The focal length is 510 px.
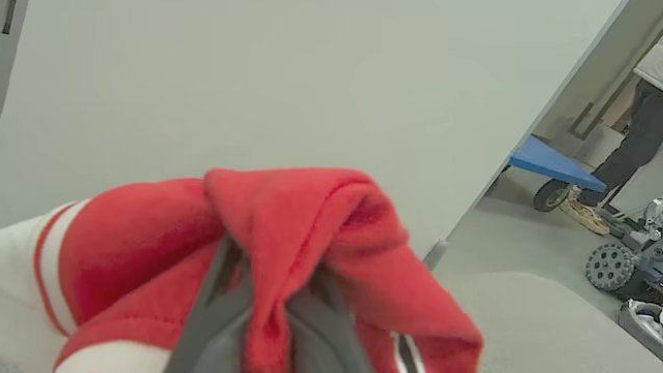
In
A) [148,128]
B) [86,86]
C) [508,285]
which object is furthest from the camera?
[508,285]

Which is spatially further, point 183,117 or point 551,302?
point 551,302

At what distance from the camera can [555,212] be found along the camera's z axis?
323.0cm

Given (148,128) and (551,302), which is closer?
(148,128)

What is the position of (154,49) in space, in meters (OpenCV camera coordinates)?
(-0.191, -0.149, 0.528)

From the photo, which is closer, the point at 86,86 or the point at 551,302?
the point at 86,86

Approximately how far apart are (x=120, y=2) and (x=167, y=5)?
0.164ft

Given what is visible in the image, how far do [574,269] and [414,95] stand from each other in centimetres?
203.1

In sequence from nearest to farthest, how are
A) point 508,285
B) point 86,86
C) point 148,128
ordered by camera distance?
point 86,86
point 148,128
point 508,285

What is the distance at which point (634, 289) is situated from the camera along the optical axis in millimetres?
2507

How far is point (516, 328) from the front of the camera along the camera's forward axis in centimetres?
68.8

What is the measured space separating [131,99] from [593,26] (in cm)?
84.9

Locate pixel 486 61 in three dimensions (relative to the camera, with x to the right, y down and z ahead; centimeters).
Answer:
(25.1, -20.5, 88.3)

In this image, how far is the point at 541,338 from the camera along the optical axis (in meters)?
0.69

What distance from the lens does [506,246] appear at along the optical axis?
2.36 metres

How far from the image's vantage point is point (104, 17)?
0.48 meters

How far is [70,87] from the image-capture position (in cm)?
49.8

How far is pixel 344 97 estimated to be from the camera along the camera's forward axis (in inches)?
29.26

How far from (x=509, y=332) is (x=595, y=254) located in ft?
6.97

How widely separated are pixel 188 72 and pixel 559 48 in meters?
0.71

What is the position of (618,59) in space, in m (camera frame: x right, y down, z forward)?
(1.849, -0.830, 3.614)

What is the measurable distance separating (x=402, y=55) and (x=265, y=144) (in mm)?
236

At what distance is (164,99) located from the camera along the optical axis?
0.57 meters
